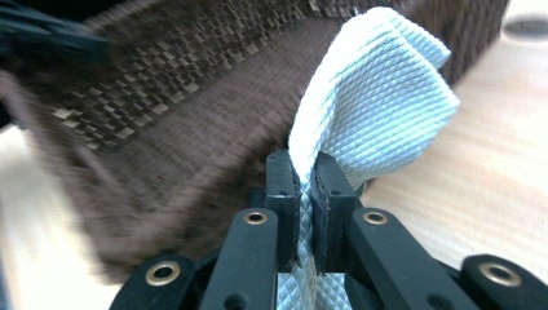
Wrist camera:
Question: The spot at 485,52 and the spot at 27,160: which one is nearer to the camera?
Answer: the spot at 485,52

Question: Give me the depth of the spot at 421,124. Round it.
Answer: 12cm

Question: Find the distance between the spot at 73,39 and the camera. Round it.
Answer: 24cm

